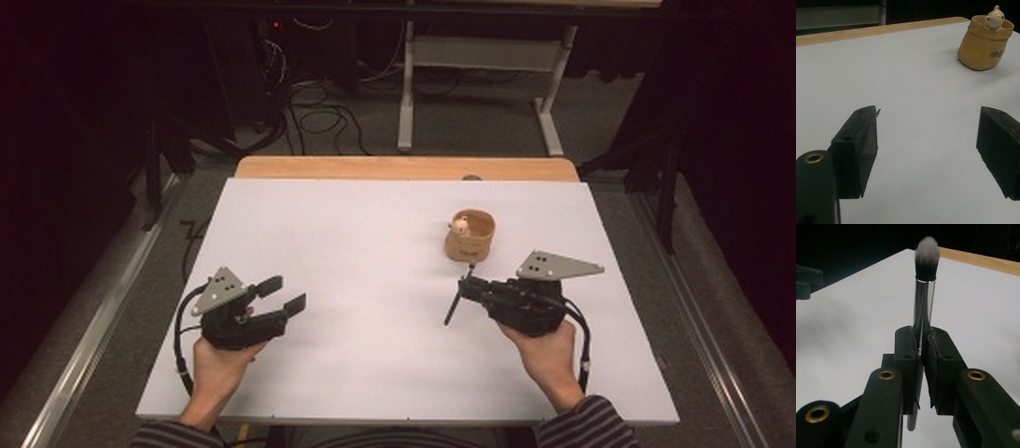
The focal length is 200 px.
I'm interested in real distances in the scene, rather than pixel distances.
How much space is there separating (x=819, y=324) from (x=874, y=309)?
0.11 meters

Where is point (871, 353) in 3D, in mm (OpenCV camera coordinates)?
(-57, 27, 312)

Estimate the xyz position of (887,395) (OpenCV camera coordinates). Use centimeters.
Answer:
(-0.6, 1.8, 6.1)

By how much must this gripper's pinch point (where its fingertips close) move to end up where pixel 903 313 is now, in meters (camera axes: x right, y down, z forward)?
(-0.013, -0.049, 0.266)

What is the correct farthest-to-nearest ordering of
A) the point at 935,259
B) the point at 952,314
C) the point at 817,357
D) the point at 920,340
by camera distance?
1. the point at 952,314
2. the point at 817,357
3. the point at 920,340
4. the point at 935,259

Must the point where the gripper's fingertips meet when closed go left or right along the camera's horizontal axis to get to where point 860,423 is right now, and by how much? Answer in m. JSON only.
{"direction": "left", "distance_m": 0.017}

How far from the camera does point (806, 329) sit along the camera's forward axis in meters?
0.39

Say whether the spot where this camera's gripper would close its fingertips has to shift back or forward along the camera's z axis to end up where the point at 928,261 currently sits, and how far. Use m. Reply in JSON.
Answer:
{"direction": "back", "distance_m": 0.038}

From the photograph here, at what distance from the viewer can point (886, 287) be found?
1.526 ft

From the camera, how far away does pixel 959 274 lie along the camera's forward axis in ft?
1.49

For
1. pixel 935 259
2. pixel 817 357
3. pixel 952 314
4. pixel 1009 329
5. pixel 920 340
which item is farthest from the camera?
pixel 952 314

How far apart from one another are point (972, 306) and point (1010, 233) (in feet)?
5.05

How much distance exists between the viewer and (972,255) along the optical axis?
1.856 ft

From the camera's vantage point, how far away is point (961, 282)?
428 millimetres

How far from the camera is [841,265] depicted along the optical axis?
3.236 ft

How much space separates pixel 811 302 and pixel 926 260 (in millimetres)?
466

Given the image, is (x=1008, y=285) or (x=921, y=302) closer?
(x=921, y=302)

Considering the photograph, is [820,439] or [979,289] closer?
[820,439]

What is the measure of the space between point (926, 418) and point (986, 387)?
174mm

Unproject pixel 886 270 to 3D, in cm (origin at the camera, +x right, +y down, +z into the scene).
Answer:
(-5.6, -17.6, 53.9)

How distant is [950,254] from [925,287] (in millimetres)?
576

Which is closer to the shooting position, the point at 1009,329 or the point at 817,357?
the point at 1009,329

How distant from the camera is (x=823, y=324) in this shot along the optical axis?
1.296 feet

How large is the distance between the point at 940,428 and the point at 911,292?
289mm

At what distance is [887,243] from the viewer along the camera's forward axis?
1.11 m

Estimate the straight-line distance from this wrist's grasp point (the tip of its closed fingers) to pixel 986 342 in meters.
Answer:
0.21

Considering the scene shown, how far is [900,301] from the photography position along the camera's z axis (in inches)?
16.23
